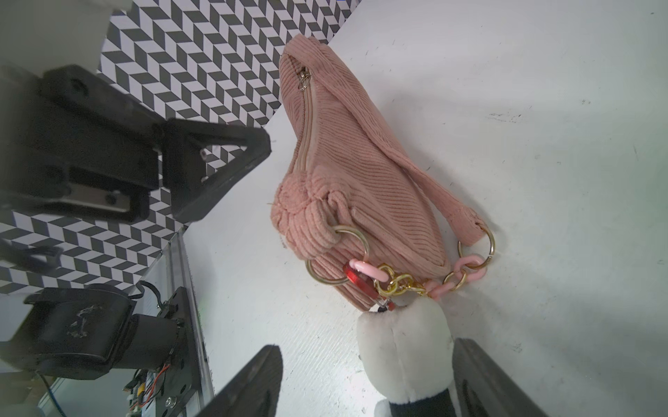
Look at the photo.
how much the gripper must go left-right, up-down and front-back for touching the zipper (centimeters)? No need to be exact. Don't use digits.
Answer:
four centimetres to the left, ten centimetres up, nineteen centimetres forward
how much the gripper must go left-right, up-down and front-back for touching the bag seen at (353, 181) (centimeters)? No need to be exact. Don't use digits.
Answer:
zero centimetres to the right, five centimetres up, six centimetres forward
